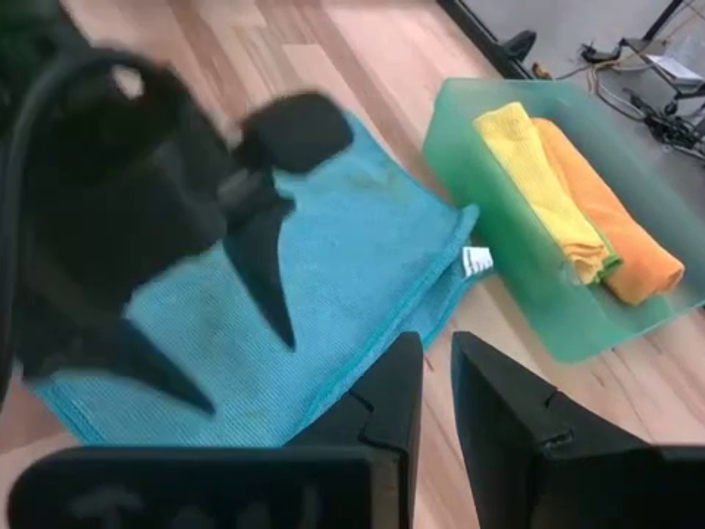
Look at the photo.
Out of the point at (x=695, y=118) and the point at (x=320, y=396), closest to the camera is the point at (x=320, y=396).
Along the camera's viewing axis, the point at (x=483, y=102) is 428 mm out.
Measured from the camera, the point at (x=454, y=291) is 346 mm away.
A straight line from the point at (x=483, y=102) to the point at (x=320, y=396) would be 304 mm long.
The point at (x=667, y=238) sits 411 mm from the camera.
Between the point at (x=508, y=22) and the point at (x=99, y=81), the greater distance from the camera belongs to the point at (x=508, y=22).
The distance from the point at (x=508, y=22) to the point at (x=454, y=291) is 3106 mm.
